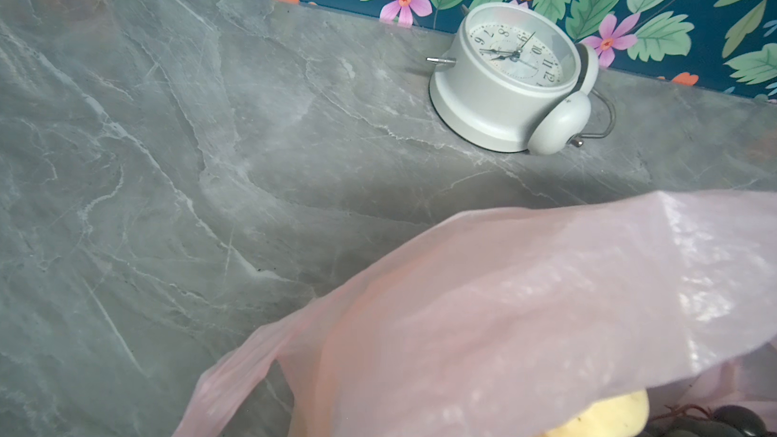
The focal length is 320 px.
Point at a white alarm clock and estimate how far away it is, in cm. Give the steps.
Location: (513, 80)
Edge pixels: (451, 44), (583, 128)
Apparent size = √((583 − 451)² + (128 − 44)²) = 156 px
Real size ≈ 11.8 cm
Depth = focal length × real size / apparent size = 320 × 11.8 / 156 = 24.2 cm
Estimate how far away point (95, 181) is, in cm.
21.0
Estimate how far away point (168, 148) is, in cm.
22.9
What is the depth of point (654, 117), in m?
0.338
